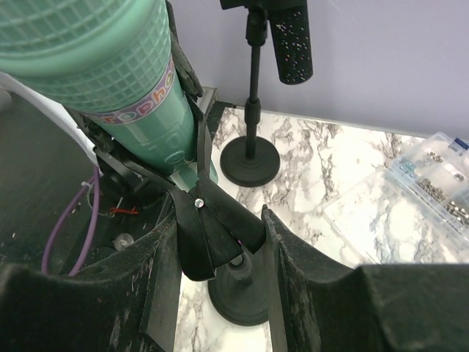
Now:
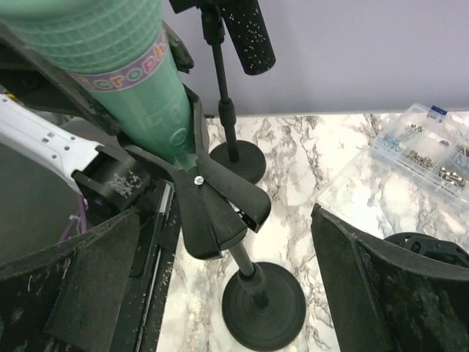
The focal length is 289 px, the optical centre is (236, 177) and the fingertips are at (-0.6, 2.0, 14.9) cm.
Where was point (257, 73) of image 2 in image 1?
[292, 83]
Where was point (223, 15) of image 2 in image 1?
[270, 20]
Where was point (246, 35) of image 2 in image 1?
[289, 45]
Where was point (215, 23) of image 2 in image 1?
[259, 26]
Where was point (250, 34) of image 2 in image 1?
[294, 45]
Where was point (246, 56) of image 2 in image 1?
[285, 65]
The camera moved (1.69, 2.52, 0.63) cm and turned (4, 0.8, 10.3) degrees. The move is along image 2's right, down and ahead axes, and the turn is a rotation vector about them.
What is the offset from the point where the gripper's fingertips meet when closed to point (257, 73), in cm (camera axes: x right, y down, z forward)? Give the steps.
Same point in image 1: (292, 83)
Lens distortion: small
Corrected for the turn = (292, 83) rotated by (-4, -0.8, -10.3) degrees = (271, 97)
Shift in y = 97 - 73 = 24 px
Pixels from centre = 97 - 177 = -80 px
Depth = (focal length × move down - pixels from centre × move ahead) / shift = (289 × 2.52 - (-80) × 0.63) / 24 = (728.28 - (-50.4)) / 24 = 778.68 / 24 = 32.4 cm
Right of the camera = (x - centre x) × depth / focal length = (257 - 236) × 32.4 / 289 = 2.4 cm
Down from the camera = (y - centre y) × depth / focal length = (73 - 177) × 32.4 / 289 = -11.7 cm
Offset = (right, down, depth) - fingertips = (2.4, -11.7, 32.4) - (-0.6, 2.0, 14.9) = (3.0, -13.7, 17.5) cm
Between the fingers? no
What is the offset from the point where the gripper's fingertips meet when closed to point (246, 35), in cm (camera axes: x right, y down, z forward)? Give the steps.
Same point in image 1: (289, 45)
Lens distortion: small
Corrected for the turn = (289, 45) rotated by (-4, -0.8, -10.3) degrees = (261, 62)
Shift in y = 62 - 35 = 27 px
Pixels from centre = 62 - 177 = -115 px
Depth = (focal length × move down - pixels from centre × move ahead) / shift = (289 × 2.52 - (-115) × 0.63) / 27 = (728.28 - (-72.45)) / 27 = 800.73 / 27 = 29.7 cm
Right of the camera ≈ 1.0 cm
Down from the camera ≈ -14.7 cm
Offset = (right, down, depth) - fingertips = (1.0, -14.7, 29.7) - (-0.6, 2.0, 14.9) = (1.6, -16.7, 14.8) cm
Between the fingers? no
